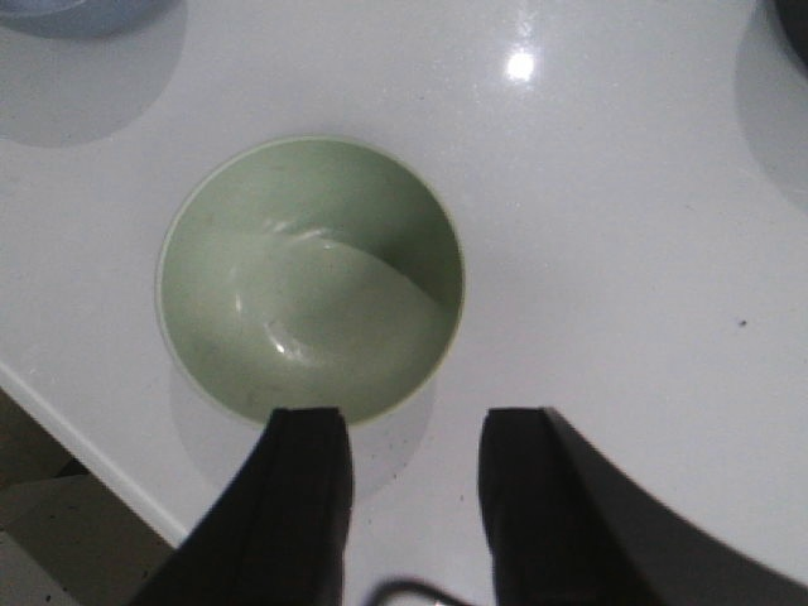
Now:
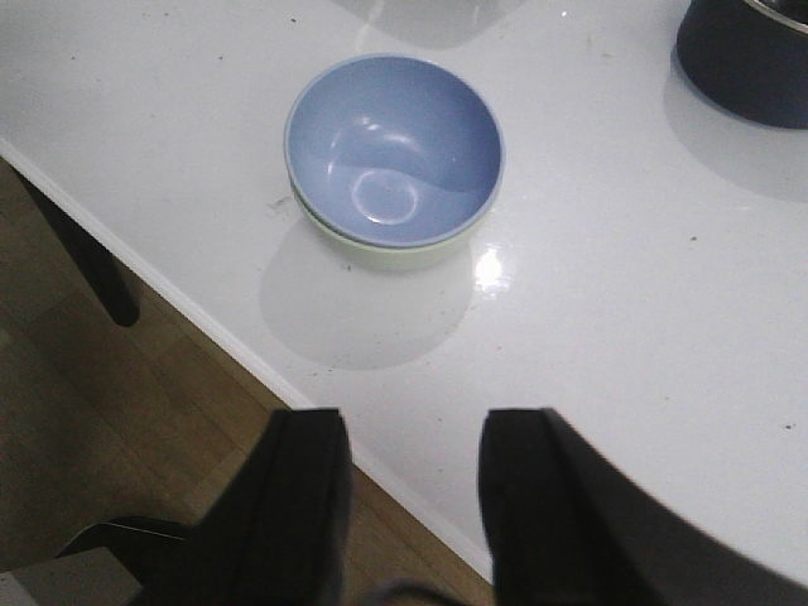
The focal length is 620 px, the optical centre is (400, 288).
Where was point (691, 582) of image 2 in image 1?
on the gripper
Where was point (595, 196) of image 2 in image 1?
[610, 252]
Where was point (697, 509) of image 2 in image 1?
out of view
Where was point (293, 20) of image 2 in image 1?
out of view
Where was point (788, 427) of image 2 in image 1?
out of view
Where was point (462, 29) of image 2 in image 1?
out of view
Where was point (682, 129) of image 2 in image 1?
[754, 125]
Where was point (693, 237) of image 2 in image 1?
[742, 320]
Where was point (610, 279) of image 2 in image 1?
[617, 392]
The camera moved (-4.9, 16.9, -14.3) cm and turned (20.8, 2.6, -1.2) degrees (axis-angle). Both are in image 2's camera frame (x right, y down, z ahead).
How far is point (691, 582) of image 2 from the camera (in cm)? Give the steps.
In image 1: it moves with the camera, so can't triangulate
Depth ≈ 6.8 cm
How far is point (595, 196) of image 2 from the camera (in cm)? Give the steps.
In image 1: (610, 252)
Lens distortion: small
Corrected for the turn = (610, 252) rotated by (-20.8, -2.6, 1.2) degrees = (586, 486)
Parallax in y = 486 − 196 = 290 px
Pixels from centre = 486 − 288 = 198 px
Depth = (focal length × move down − pixels from centre × move ahead) ÷ parallax = (620 × 16.9 − 198 × (-14.3)) ÷ 290 = (10478 − (-2831.4)) ÷ 290 = 13309.4 ÷ 290 = 45.9 cm
